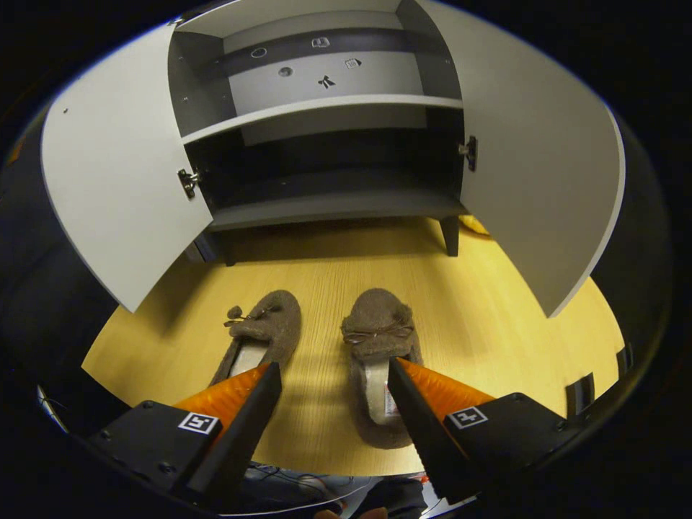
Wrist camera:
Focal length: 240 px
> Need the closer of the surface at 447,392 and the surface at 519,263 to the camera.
surface at 447,392
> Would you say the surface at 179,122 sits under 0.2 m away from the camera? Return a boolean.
false
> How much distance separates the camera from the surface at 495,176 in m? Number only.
0.228
